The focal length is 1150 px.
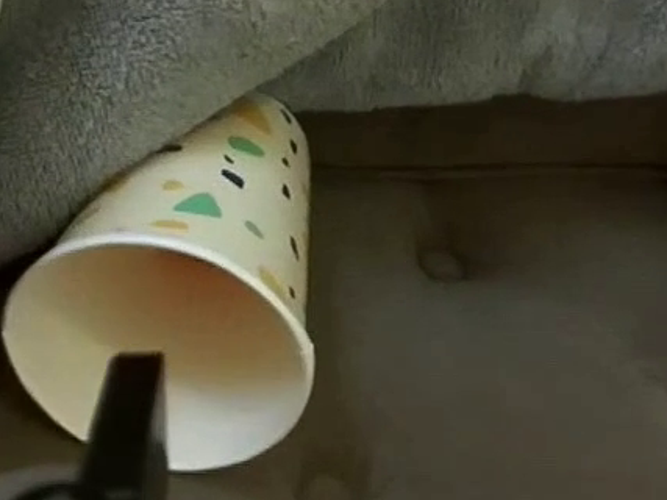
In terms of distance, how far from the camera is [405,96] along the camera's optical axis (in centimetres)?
38.3

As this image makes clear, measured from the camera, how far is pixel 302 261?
0.340m

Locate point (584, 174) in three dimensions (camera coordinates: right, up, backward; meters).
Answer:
(0.106, 0.032, -0.493)

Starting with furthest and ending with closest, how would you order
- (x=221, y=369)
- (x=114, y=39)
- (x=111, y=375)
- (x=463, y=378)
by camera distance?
(x=463, y=378), (x=221, y=369), (x=114, y=39), (x=111, y=375)

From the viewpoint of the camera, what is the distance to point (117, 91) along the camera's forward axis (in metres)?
0.309

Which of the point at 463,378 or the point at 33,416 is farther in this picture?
the point at 463,378

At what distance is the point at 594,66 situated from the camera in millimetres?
398

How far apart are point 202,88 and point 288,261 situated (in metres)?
0.056

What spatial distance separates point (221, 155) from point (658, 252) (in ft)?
0.720

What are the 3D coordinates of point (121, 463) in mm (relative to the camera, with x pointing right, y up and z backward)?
(-24, -24, -126)

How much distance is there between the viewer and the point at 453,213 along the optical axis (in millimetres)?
463

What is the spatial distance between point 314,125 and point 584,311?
0.411 ft

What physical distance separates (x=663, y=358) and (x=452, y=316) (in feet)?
0.273

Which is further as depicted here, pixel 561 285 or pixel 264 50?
pixel 561 285

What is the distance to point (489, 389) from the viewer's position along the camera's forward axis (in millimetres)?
401

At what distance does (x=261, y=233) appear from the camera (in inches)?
12.51

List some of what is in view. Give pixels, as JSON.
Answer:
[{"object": "cup", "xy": [197, 272]}]

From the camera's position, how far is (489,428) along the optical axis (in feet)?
1.276
